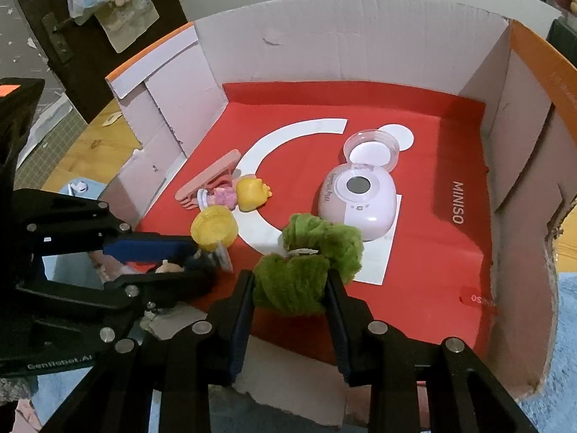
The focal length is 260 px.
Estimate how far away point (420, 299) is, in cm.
11.8
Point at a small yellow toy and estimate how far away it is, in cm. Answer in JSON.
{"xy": [252, 192], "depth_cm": 17.0}
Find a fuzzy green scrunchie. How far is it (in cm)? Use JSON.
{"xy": [288, 285], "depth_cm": 10.4}
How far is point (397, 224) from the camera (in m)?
0.149
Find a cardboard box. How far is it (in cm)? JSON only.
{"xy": [495, 104], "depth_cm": 14.6}
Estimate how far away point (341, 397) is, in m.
0.076
